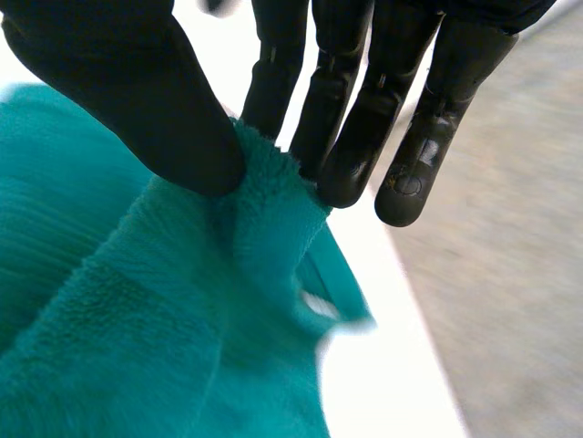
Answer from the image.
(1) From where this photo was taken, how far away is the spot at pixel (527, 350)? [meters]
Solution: 0.519 m
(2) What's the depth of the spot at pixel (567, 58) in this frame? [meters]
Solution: 0.654 m
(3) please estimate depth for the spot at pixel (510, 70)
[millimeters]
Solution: 719 mm
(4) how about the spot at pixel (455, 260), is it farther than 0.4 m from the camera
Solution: yes
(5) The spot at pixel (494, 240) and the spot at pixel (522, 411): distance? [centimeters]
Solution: 25.8 cm
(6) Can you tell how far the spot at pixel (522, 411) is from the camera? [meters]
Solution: 0.496 m
